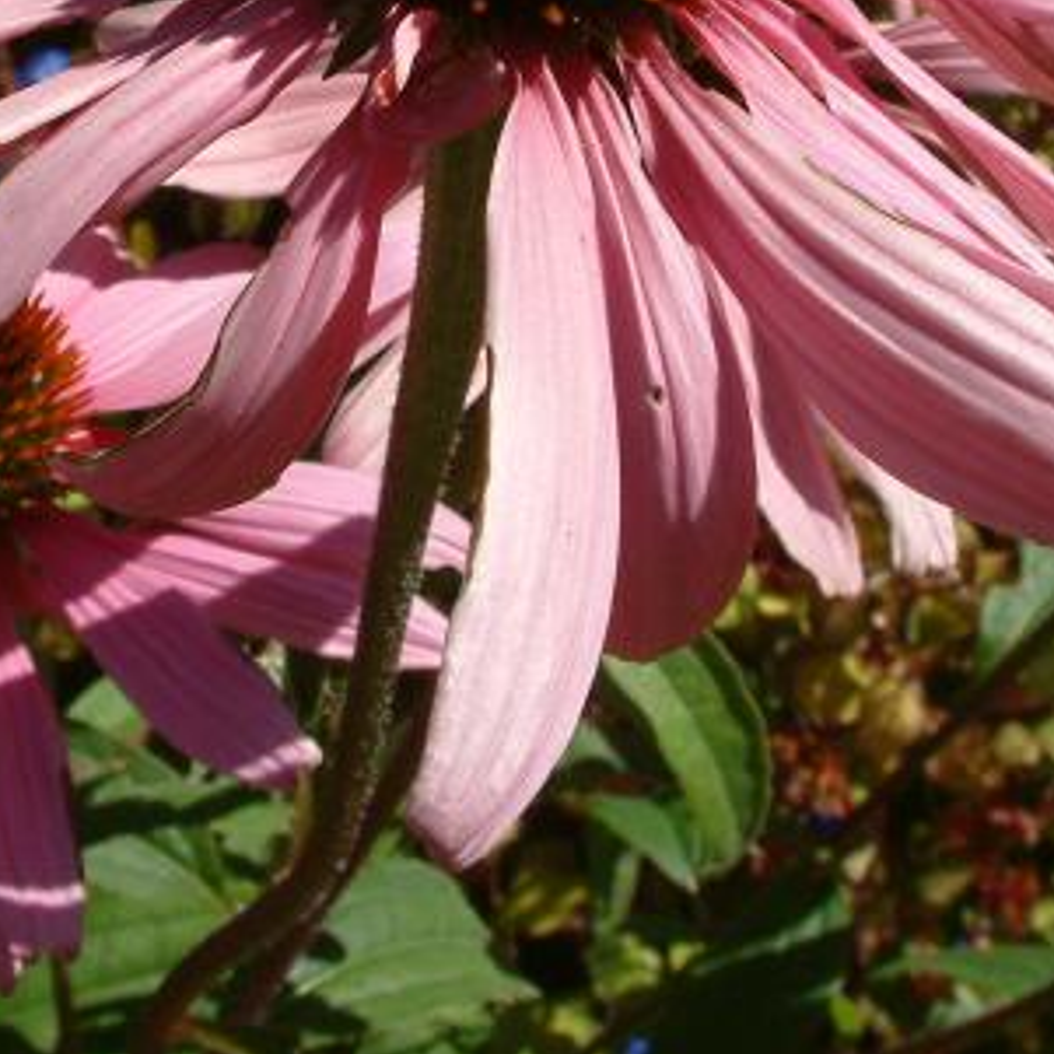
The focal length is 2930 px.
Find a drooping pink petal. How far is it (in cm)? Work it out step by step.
Location: (527, 495)
Edge pixels: (484, 852), (555, 82)
Size in pixels = √((555 − 484)² + (852 − 82)²) = 773 px
Actual size ≈ 3.8 cm
Distance = focal length × actual size ÷ size in pixels = 2930 × 3.8 ÷ 773 = 14.4 cm
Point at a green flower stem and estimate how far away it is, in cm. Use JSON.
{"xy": [379, 618], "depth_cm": 16.6}
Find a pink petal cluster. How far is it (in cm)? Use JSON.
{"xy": [597, 187], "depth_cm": 16.0}
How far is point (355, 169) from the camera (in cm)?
15.9
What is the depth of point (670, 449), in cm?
15.3
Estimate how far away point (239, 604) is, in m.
0.200
